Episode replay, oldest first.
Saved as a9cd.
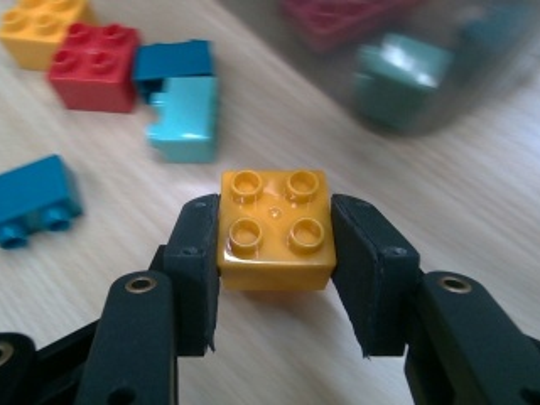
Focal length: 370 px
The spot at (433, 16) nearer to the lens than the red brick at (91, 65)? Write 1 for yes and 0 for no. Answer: 1
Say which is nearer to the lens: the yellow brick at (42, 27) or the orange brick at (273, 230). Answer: It looks like the orange brick is nearer.
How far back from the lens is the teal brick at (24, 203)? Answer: The camera is 11.8 centimeters from the teal brick at (24, 203).
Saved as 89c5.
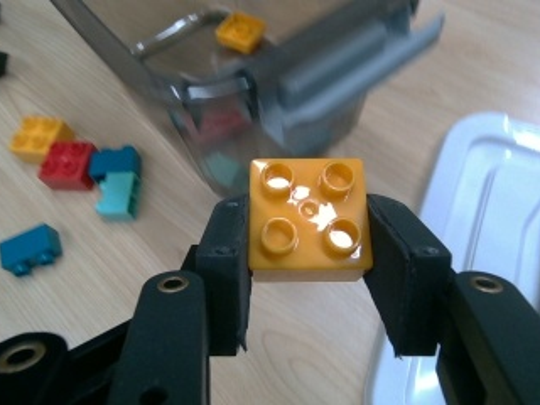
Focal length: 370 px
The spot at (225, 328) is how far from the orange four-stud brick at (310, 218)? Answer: Roughly 3.3 centimeters in a straight line.
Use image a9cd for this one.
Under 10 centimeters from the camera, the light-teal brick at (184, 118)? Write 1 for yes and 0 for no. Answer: 0
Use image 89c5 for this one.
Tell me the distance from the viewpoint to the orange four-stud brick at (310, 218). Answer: Around 9.0 centimeters.
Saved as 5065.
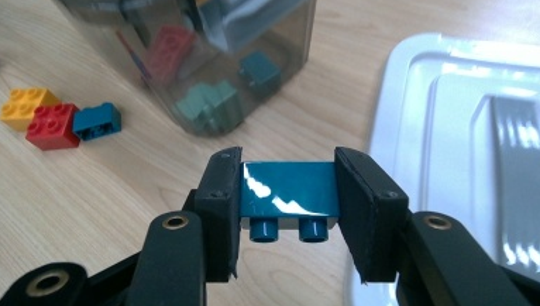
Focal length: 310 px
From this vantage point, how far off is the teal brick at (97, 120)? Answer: It's 23.4 centimeters away.
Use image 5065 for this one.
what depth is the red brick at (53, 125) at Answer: Estimated at 23.0 centimeters.
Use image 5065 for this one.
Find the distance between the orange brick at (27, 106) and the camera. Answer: 24.0 centimeters, roughly.
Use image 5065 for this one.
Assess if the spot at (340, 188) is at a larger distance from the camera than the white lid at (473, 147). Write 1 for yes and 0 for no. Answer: 0
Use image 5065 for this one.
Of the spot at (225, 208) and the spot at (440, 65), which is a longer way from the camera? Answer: The spot at (440, 65) is farther.
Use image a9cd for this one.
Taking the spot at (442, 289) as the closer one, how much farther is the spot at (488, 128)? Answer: 8.6 centimeters behind.
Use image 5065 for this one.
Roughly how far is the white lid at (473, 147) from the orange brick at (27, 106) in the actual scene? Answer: Straight line: 33.4 centimeters.
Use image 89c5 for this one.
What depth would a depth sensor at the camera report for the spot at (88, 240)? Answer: Estimated at 25.2 centimeters.
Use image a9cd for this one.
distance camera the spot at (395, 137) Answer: Maybe 15.1 centimeters.
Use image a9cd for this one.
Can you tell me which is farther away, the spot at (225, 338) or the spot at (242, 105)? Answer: Farther: the spot at (242, 105)
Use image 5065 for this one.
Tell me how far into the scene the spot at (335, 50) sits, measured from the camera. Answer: I'd estimate 26.8 centimeters.
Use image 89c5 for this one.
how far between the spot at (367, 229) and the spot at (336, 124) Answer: Roughly 16.3 centimeters.
